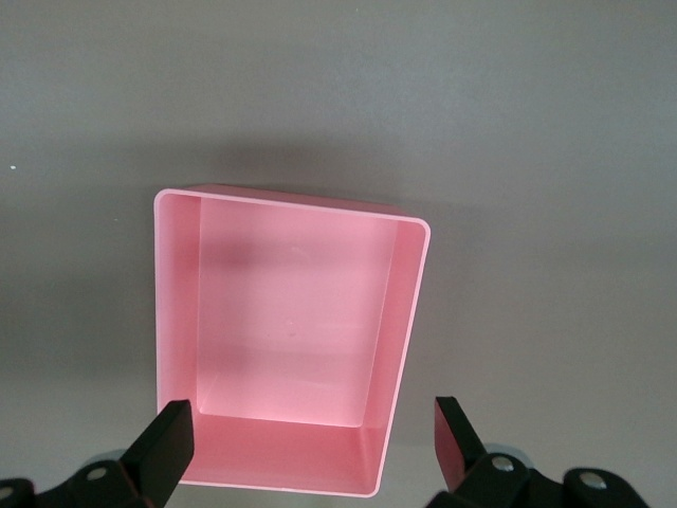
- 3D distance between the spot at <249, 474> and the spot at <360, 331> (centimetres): 21
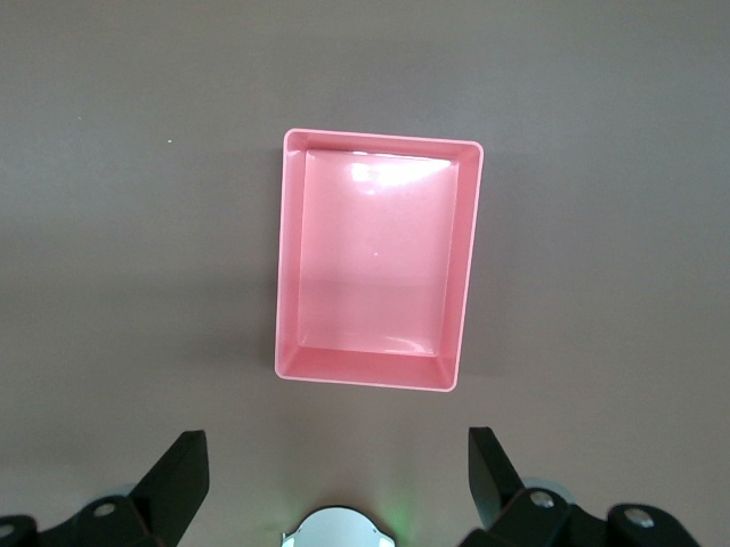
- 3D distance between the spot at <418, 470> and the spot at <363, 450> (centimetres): 10
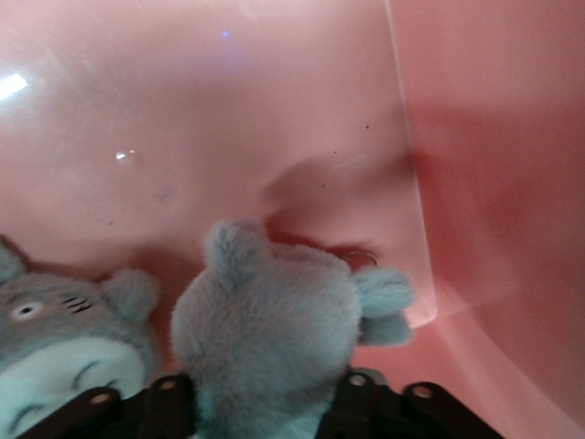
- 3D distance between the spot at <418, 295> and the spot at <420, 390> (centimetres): 10
